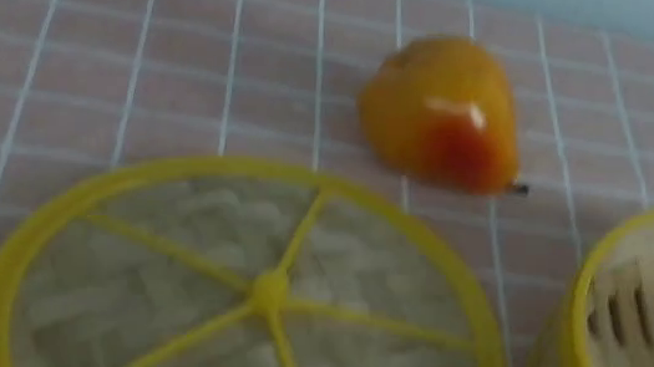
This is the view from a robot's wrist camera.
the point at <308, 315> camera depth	0.48 metres.
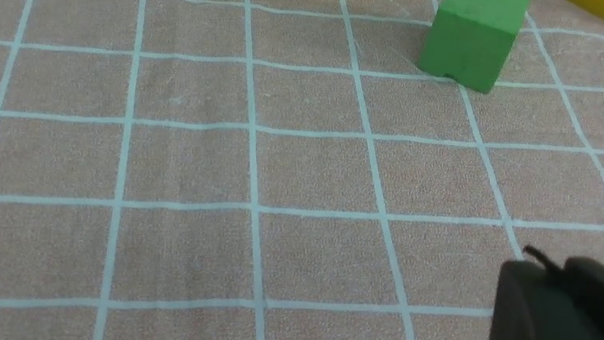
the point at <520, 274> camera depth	0.11 metres.
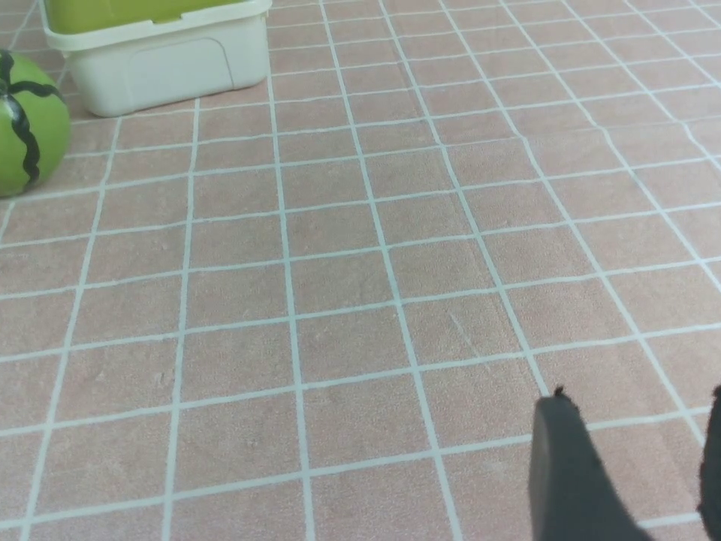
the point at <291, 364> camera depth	0.29 metres.
